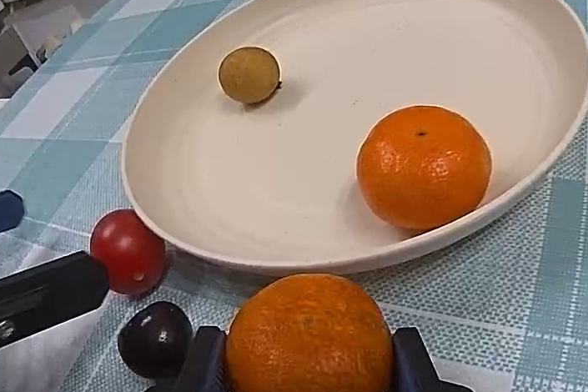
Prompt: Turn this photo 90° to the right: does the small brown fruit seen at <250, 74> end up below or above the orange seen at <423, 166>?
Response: above

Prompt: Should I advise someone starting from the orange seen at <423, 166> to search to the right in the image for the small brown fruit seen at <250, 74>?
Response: no

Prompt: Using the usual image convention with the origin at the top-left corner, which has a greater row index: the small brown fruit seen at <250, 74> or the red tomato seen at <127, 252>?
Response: the red tomato

